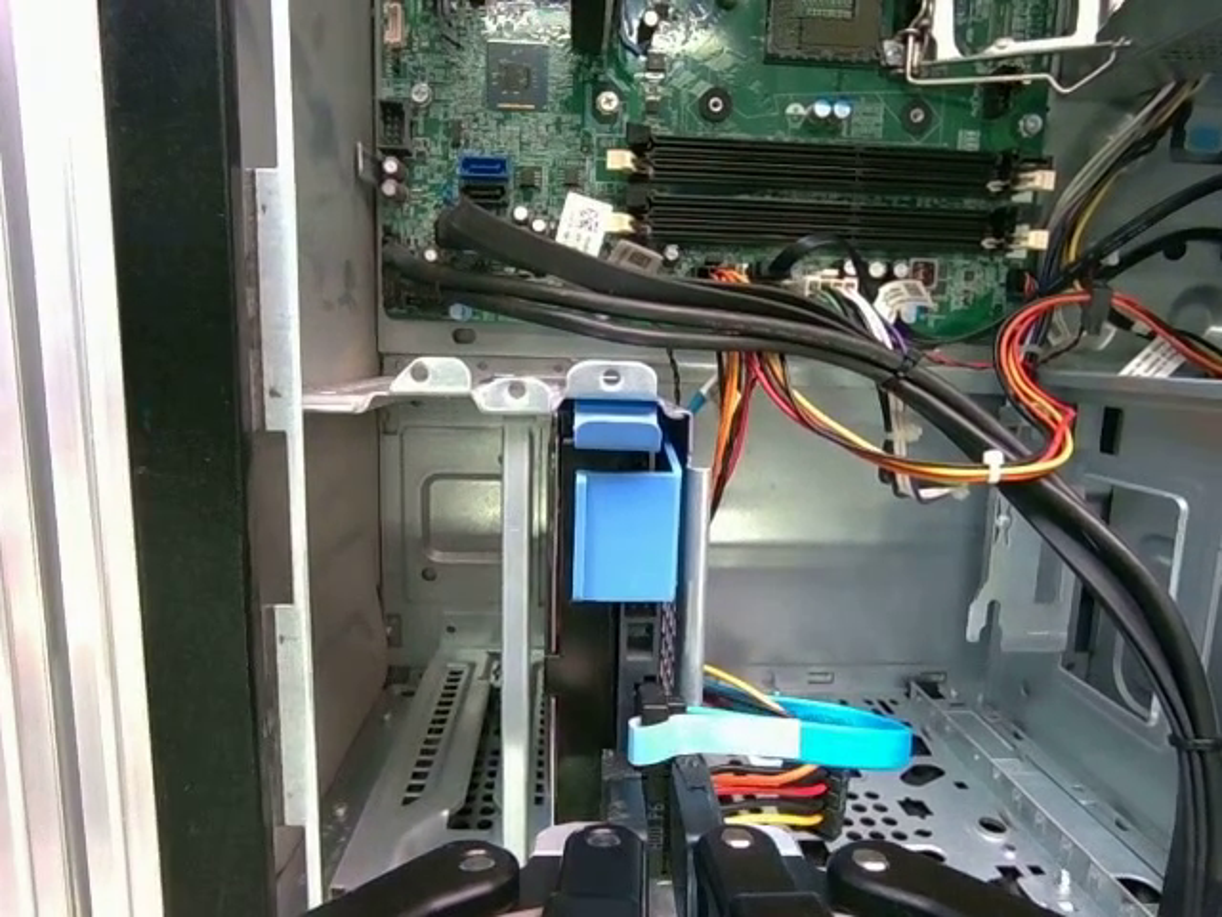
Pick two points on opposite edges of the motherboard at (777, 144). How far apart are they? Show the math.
Real size ~ 22.9 cm
Edges: (381, 81), (1009, 181)
Size in the image = sqrt((1009 - 381)**2 + (181 - 81)**2) = 636 px
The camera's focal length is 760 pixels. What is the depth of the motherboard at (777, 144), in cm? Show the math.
Distance from the camera = focal length * real size / size in the image = 760 * 22.9 / 636 = 27.4 cm
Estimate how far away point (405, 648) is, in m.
0.307
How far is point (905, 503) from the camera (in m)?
0.319
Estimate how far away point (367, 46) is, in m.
0.257
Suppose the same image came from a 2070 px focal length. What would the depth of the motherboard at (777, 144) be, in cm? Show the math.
Distance from the camera = focal length * real size / size in the image = 2070 * 22.9 / 636 = 74.5 cm
